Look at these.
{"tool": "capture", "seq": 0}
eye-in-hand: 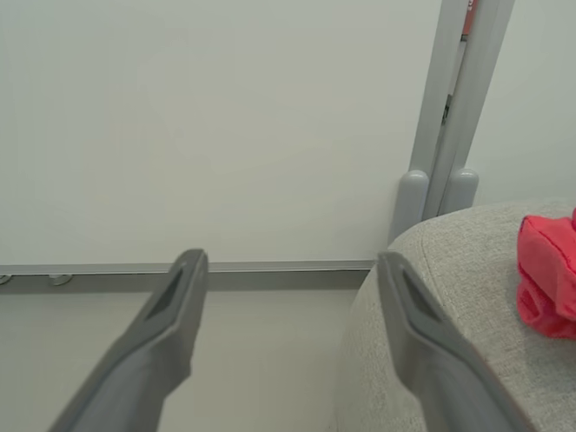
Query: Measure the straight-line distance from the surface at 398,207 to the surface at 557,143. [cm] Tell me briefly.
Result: That's roughly 19.6 cm.
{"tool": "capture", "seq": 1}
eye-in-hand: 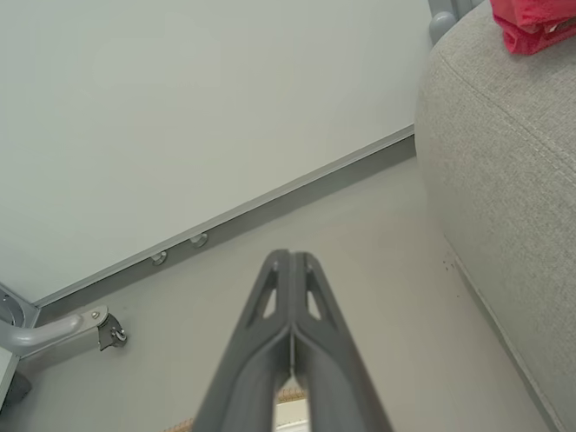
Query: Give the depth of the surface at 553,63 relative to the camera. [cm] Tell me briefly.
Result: Roughly 27.8 cm from the viewpoint.
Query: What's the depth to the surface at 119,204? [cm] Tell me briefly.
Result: Close to 72.3 cm.
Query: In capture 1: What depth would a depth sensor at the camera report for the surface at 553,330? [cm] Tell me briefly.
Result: About 25.1 cm from the camera.
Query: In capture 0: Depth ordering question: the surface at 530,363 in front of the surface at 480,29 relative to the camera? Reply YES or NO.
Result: YES
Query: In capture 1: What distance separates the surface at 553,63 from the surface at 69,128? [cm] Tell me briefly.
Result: roughly 60.8 cm
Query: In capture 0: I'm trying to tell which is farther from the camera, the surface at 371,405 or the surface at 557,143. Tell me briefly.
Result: I'd go with the surface at 557,143.
